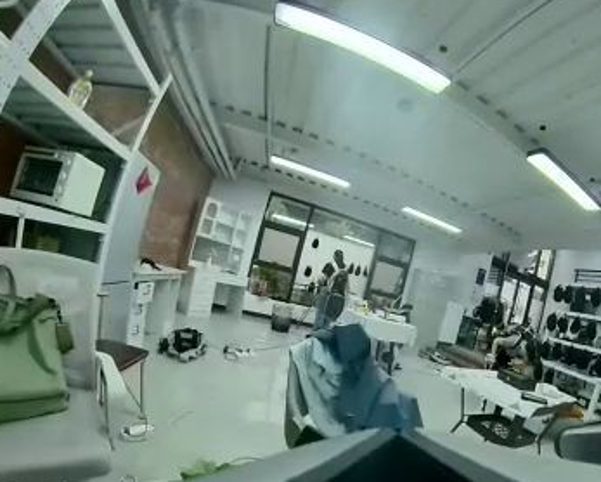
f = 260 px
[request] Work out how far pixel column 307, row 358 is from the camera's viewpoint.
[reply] 2.8 ft
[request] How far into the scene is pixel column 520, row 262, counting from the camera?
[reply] 13.0 ft
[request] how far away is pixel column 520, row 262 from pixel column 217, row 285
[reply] 19.1 ft
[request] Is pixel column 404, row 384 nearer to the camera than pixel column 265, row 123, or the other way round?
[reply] pixel column 404, row 384
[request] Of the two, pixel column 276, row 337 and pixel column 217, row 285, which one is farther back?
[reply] pixel column 217, row 285
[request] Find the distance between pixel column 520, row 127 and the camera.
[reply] 5.9 ft
